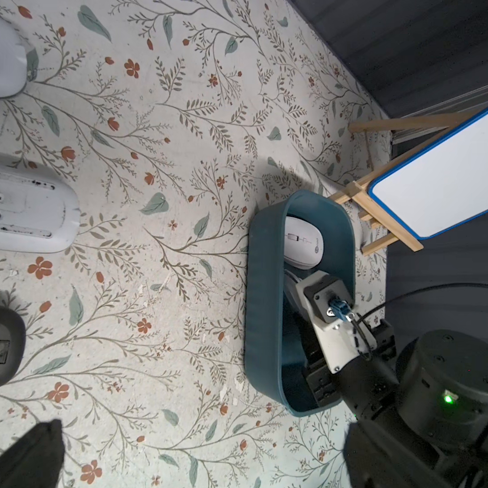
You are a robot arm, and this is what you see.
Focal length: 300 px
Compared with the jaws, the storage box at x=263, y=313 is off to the right.
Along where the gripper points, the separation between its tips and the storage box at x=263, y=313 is 0.22 m.
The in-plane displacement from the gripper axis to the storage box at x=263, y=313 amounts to 0.07 m to the right and 0.11 m down.
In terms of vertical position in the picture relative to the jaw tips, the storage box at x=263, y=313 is further up.
